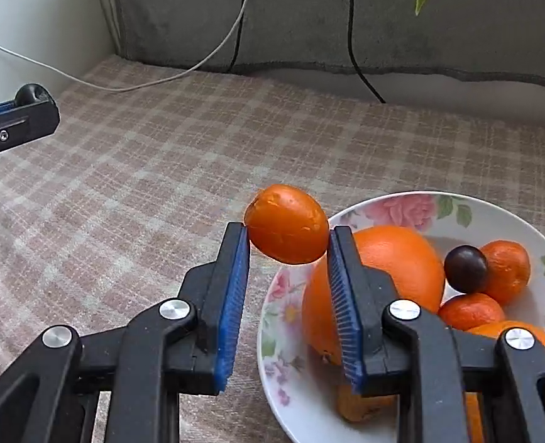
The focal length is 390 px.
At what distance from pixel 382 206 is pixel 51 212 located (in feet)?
0.875

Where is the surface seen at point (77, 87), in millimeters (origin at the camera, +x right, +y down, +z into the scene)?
(-252, -159, 428)

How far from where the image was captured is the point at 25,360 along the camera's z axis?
0.211ft

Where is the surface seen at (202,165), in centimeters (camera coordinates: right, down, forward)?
(-5.8, -4.6, 31.8)

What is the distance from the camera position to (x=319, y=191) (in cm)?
28.6

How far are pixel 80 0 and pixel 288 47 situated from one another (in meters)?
0.295

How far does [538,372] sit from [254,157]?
0.919 ft

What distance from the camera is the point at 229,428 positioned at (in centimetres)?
18.7

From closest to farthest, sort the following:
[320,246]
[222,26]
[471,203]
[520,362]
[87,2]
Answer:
[520,362] < [320,246] < [471,203] < [222,26] < [87,2]

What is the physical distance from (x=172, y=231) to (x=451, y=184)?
0.693 feet

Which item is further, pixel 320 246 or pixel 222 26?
pixel 222 26

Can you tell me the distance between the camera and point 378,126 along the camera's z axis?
1.063 feet

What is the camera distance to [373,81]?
35.1 centimetres

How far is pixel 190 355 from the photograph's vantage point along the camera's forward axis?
7.7 centimetres

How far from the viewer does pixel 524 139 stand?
0.289m

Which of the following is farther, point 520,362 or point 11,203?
point 11,203

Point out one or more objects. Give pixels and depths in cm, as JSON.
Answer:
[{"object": "small mandarin", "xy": [288, 223], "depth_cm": 11.8}, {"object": "plate", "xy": [543, 288], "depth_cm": 18.3}]

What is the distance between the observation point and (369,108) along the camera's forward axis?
34.0 cm
